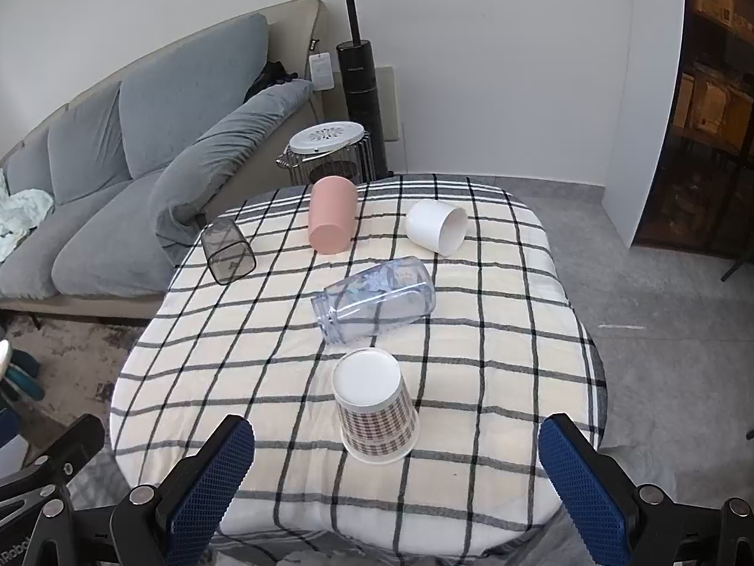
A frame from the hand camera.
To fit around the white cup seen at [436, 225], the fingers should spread 87 millimetres.
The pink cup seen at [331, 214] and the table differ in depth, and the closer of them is the table.
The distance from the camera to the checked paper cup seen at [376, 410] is 255 millimetres.
